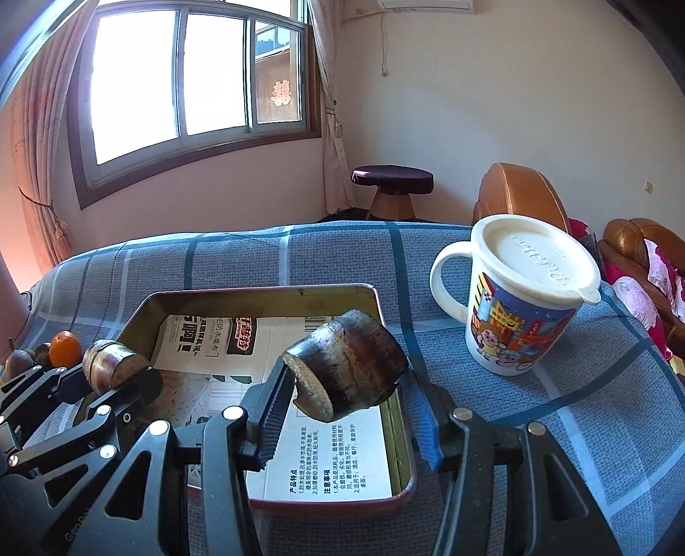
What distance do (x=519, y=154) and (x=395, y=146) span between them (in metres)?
1.068

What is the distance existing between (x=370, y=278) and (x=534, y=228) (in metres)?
0.150

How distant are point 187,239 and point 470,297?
11.21 inches

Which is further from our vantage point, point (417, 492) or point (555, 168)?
point (555, 168)

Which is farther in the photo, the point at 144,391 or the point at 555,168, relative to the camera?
the point at 555,168

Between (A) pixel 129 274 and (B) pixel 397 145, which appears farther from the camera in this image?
(B) pixel 397 145

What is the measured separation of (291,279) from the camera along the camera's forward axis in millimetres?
231

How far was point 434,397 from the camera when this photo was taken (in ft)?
0.271

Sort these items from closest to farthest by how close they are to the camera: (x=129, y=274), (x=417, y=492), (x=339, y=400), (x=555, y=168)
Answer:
(x=339, y=400) < (x=417, y=492) < (x=129, y=274) < (x=555, y=168)

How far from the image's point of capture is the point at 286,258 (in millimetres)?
236

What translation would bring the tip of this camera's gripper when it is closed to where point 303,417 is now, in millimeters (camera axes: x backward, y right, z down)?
(-26, -28, 42)

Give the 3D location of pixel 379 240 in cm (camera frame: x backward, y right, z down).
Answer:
(-24.0, 3.2, -5.1)

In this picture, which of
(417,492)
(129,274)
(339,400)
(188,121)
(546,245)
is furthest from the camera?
(188,121)

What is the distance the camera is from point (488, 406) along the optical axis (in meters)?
0.155

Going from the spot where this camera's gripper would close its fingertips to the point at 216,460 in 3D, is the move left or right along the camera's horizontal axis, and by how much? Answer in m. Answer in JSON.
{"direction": "left", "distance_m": 0.035}

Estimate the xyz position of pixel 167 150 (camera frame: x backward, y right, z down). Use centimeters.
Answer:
(-95.7, -90.4, -73.3)

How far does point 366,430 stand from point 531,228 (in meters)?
0.194

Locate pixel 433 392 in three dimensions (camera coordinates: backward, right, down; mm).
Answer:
(-85, 31, 35)

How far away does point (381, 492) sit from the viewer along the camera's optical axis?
0.368 ft

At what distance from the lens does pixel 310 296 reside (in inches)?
7.91

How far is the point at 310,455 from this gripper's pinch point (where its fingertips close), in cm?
6.2

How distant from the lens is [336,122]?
1.863m

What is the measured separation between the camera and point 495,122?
1.491m

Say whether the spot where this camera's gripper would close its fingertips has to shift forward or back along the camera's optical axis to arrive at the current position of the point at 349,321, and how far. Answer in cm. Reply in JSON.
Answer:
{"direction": "back", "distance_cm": 2.6}

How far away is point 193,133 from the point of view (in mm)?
1078

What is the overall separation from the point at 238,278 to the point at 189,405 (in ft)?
0.408

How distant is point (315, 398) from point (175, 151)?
4.854 ft
